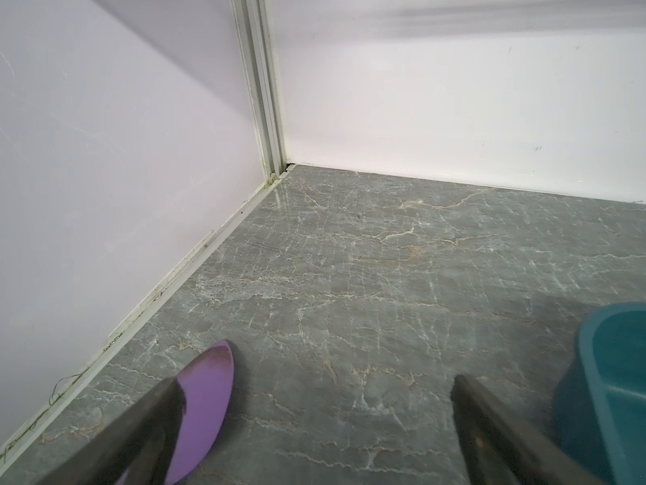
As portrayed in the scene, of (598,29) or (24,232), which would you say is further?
(598,29)

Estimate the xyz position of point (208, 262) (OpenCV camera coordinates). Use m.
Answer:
(-0.133, 0.021, 0.310)

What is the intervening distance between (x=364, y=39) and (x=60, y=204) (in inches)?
15.54

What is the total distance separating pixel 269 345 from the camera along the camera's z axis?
0.753 ft

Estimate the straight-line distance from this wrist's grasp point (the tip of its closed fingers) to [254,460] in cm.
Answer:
11.7

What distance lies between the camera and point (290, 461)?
0.171 meters

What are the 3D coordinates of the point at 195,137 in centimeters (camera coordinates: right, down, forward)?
(-16.9, -13.0, 35.1)

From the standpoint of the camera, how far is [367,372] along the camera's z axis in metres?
0.208

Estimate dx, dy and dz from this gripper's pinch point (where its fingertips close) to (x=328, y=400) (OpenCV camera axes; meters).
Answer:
(0.009, 0.055, 0.101)

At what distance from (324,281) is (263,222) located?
13.0cm

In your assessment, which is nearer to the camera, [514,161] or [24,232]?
[24,232]

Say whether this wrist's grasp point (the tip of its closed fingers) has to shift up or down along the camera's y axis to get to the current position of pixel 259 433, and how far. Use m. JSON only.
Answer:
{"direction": "down", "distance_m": 0.070}

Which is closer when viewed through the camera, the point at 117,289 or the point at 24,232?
the point at 24,232

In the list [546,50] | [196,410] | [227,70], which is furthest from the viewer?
[227,70]

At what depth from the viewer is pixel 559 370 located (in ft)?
0.653

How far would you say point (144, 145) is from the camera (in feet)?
0.953

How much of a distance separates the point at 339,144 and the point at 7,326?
0.443m

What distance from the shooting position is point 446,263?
0.938 feet

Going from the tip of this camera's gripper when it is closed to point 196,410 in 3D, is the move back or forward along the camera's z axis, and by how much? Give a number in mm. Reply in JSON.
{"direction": "forward", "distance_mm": 77}

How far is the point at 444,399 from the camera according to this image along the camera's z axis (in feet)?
0.629

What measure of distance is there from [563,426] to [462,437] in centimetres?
12.3

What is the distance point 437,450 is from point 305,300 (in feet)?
0.466

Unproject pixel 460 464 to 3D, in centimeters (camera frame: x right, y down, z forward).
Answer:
(8.1, 12.2, 16.5)

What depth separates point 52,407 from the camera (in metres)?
0.244

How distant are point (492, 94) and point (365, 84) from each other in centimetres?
16.6

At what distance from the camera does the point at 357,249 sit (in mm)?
310

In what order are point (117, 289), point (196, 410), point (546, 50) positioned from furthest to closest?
point (546, 50), point (117, 289), point (196, 410)
